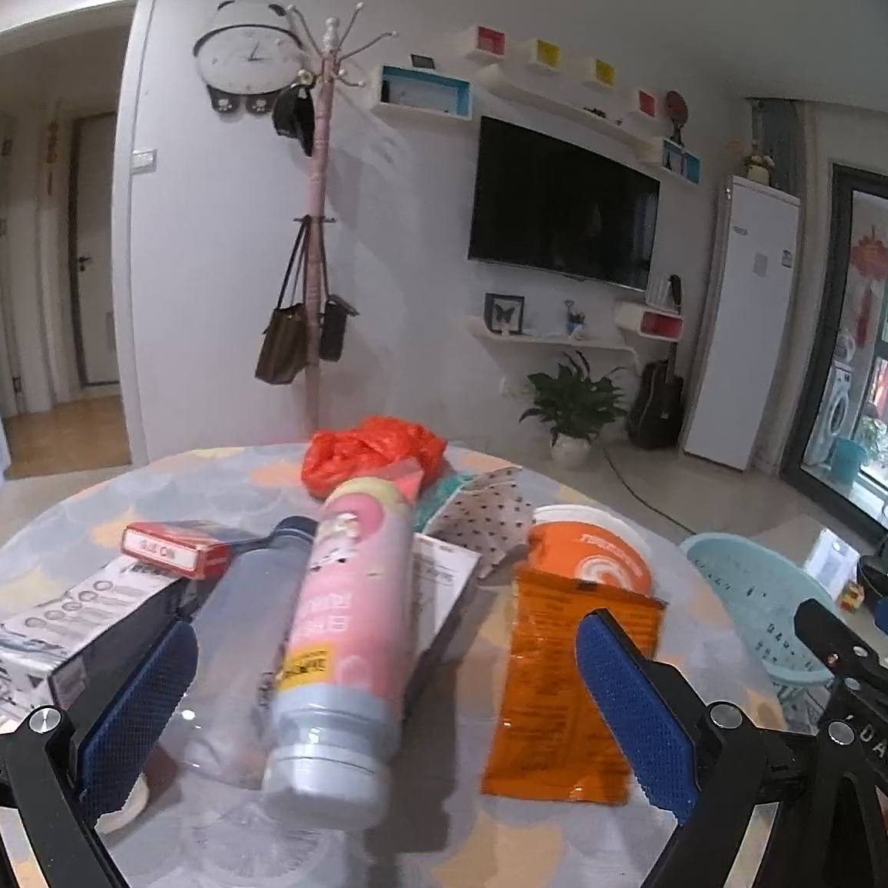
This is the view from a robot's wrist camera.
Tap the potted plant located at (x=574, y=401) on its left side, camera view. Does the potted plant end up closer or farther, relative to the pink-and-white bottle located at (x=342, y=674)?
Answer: farther
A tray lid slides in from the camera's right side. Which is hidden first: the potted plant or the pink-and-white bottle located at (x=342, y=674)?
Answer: the potted plant
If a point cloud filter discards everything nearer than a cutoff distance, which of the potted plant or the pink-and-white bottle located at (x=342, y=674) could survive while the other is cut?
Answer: the potted plant
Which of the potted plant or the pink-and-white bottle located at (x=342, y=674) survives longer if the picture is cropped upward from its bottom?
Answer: the potted plant
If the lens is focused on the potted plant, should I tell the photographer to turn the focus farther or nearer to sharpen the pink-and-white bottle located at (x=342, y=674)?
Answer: nearer
